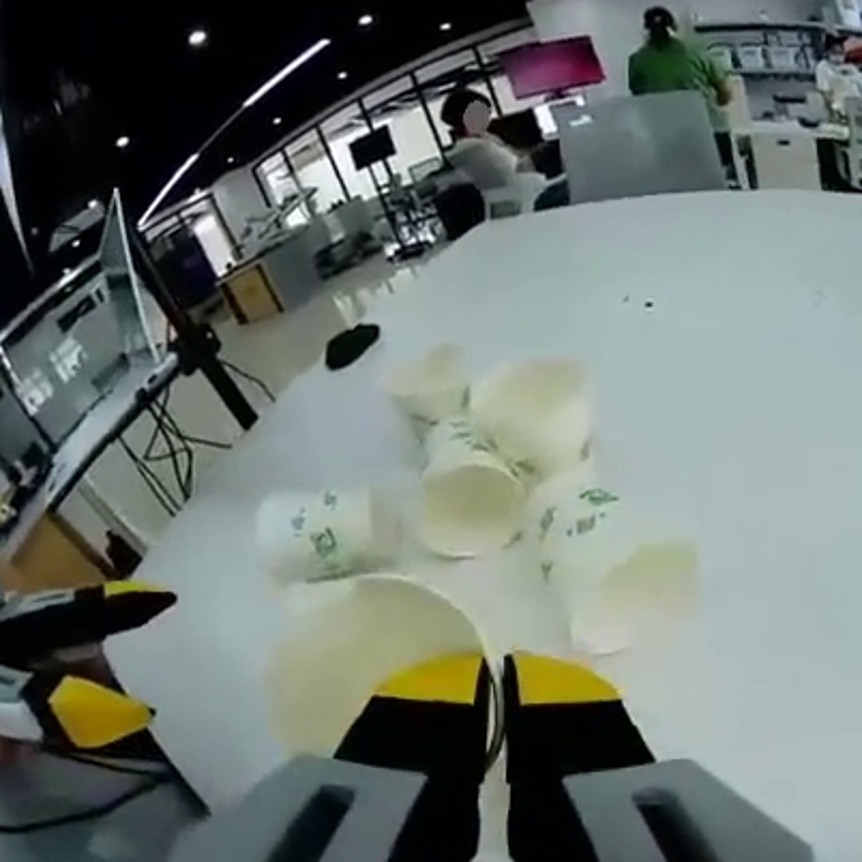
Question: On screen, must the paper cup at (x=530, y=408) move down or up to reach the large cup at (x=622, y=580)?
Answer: down

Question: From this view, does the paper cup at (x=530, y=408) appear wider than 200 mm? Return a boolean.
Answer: False

